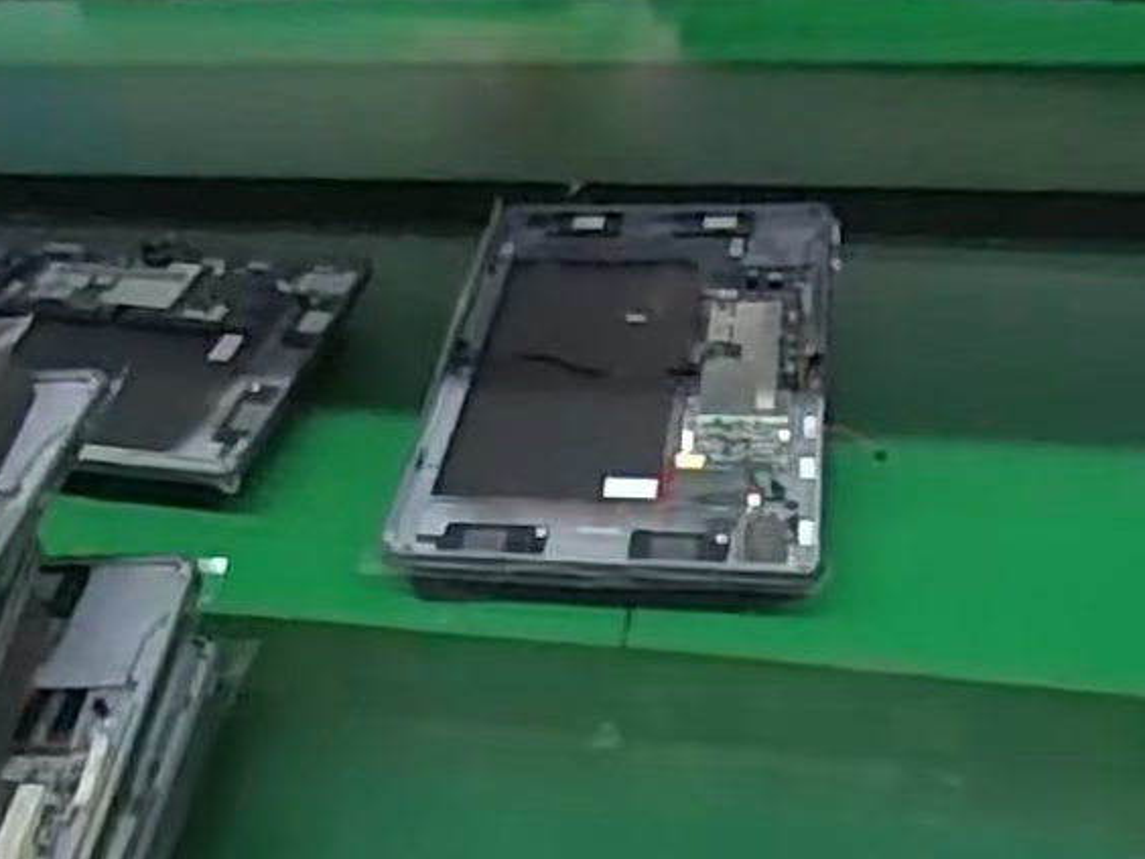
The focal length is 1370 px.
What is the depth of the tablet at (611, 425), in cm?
61.1
